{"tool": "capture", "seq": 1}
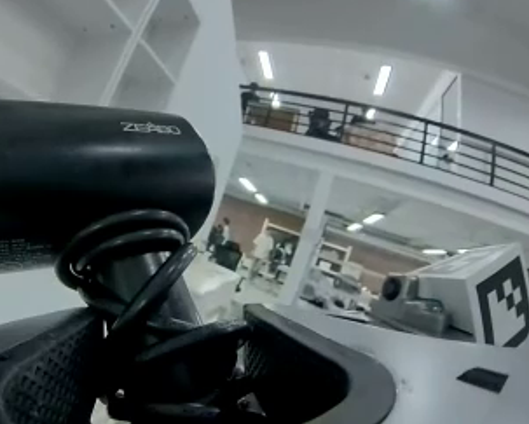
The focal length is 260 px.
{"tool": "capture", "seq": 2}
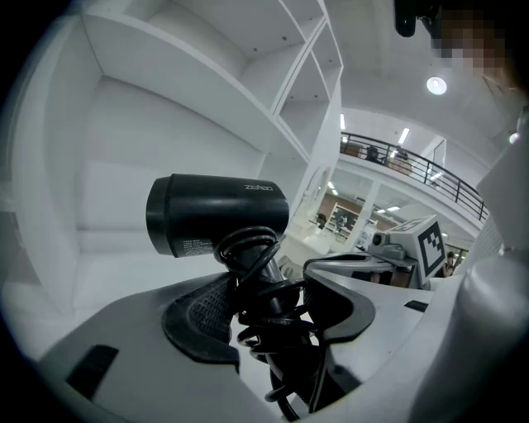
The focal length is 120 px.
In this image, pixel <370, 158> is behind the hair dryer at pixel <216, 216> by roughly 280.0 centimetres.
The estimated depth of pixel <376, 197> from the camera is 268.4 centimetres.
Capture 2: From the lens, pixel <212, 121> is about 35.9 centimetres away.
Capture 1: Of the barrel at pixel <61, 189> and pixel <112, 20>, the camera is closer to the barrel at pixel <61, 189>.
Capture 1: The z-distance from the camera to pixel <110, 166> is 8.9 centimetres.
